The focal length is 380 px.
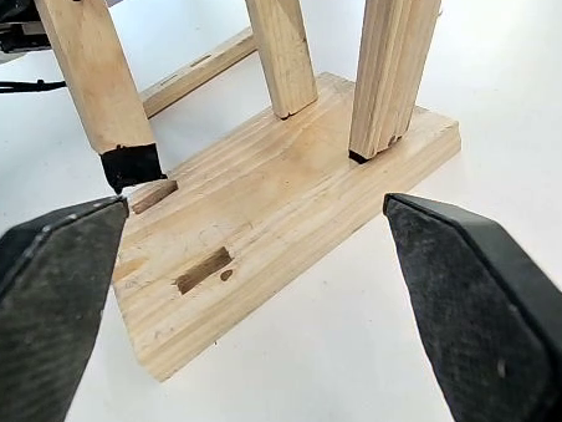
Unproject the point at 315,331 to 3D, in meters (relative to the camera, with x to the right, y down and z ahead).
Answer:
(0.018, 0.063, 0.203)

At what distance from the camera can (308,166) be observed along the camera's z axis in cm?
25.9

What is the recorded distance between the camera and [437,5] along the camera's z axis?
17.7 centimetres

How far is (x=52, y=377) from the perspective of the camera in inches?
2.56

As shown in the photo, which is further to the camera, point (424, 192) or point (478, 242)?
point (424, 192)

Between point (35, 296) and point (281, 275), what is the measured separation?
0.168 m

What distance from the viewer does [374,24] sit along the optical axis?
18.0 centimetres

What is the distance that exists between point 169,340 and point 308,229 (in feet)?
0.317

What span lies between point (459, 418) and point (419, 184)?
197mm

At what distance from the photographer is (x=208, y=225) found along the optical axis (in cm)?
24.3

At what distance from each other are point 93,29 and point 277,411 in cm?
23.1

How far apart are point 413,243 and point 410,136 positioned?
7.03 inches

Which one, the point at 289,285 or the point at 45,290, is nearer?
the point at 45,290

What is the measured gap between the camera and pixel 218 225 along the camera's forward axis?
24.0 cm

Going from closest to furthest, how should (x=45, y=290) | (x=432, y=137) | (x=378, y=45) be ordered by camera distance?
(x=45, y=290) → (x=378, y=45) → (x=432, y=137)

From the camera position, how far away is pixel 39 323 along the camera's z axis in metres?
0.061

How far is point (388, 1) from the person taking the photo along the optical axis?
0.551 feet

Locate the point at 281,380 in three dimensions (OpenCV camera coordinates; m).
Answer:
(0.000, 0.083, 0.190)

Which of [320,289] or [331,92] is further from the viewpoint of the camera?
[331,92]

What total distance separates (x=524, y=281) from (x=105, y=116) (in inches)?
9.24

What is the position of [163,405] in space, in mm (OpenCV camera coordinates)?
(-61, 101, 197)

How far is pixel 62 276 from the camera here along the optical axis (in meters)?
0.067

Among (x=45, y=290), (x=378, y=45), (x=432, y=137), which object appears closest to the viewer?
(x=45, y=290)
